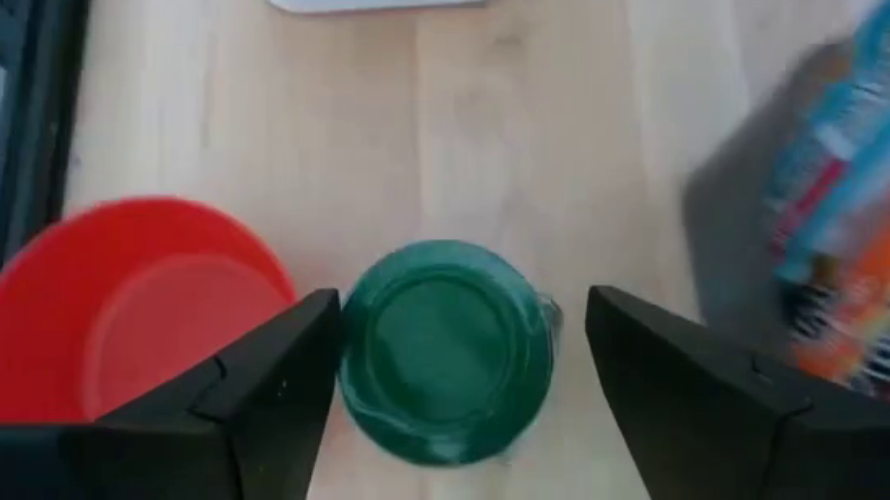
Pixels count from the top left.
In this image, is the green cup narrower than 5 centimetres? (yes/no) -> Yes.
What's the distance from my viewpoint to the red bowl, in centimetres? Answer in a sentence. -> The z-distance from the camera to the red bowl is 20.0 centimetres.
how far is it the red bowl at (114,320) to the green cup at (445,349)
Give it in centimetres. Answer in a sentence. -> The red bowl and the green cup sit about 15.8 centimetres from each other.
